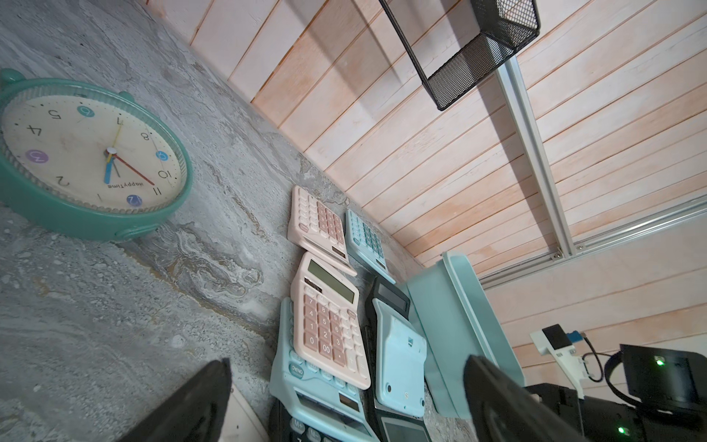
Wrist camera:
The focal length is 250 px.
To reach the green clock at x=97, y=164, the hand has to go left.
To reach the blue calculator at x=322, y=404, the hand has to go left.
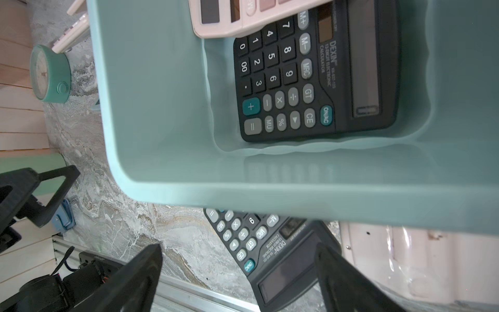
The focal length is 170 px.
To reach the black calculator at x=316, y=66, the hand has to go right.
